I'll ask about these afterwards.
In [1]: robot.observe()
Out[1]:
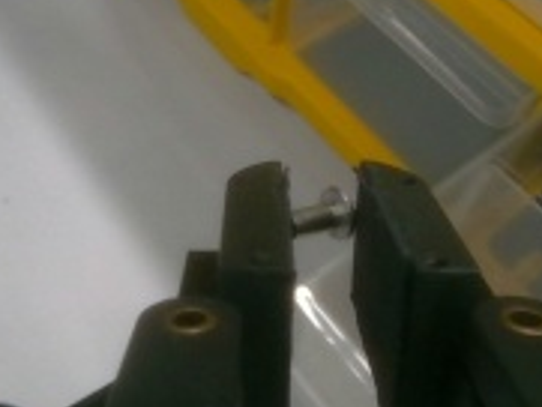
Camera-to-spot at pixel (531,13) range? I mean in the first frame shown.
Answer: Looks like 18.5 cm.
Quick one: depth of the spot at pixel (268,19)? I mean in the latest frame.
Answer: Looks like 30.0 cm.
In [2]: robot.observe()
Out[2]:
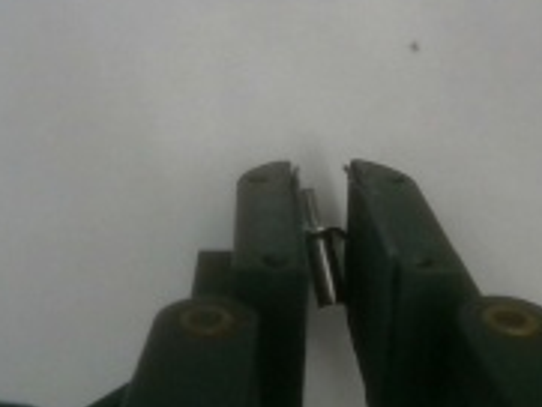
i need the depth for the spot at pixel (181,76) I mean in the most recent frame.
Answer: That's 12.1 cm.
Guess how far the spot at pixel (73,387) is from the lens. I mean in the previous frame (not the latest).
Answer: 23.8 cm or so.
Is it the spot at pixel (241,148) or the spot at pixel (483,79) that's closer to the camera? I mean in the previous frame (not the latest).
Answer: Looks like the spot at pixel (483,79).
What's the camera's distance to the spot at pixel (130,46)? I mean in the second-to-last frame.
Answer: Its depth is about 32.3 cm.
